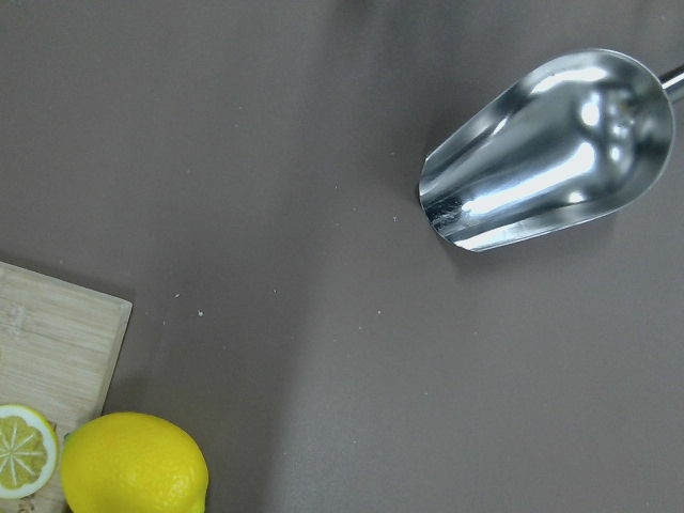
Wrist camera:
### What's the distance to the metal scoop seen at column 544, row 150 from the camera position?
0.305 m

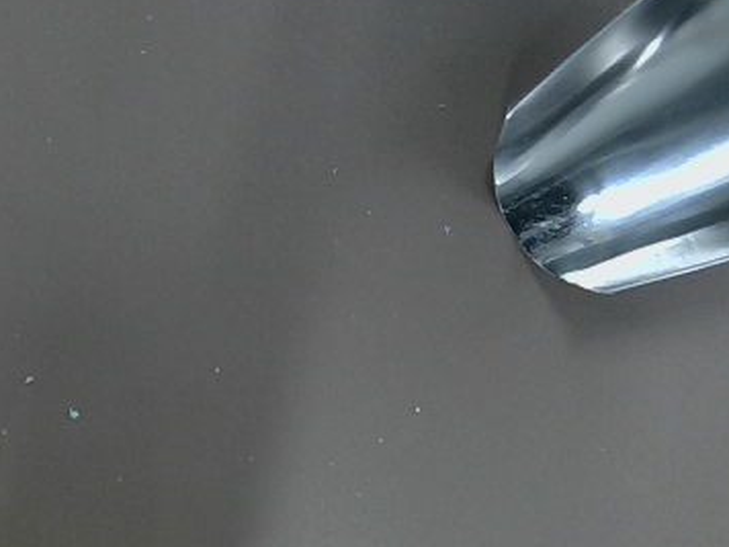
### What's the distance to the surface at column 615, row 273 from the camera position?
0.315 m

